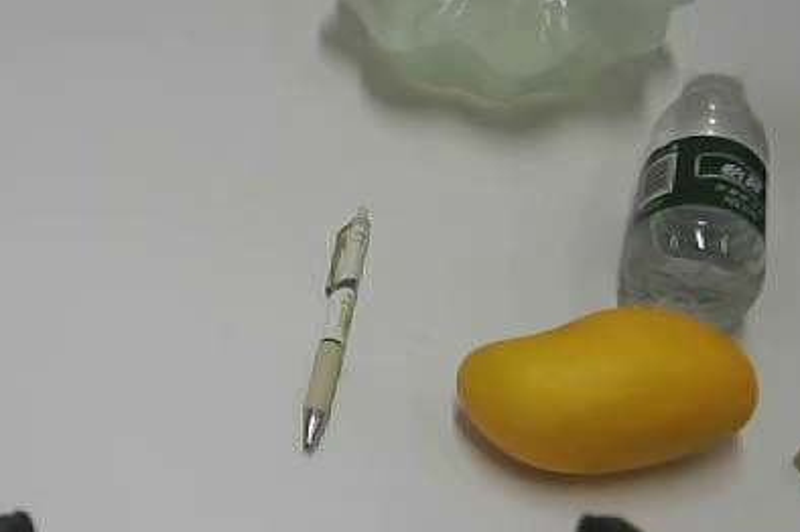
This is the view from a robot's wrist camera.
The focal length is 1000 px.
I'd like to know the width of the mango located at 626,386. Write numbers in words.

Six centimetres.

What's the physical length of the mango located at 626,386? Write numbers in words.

Eleven centimetres.

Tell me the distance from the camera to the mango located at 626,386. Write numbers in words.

Thirty-eight centimetres.

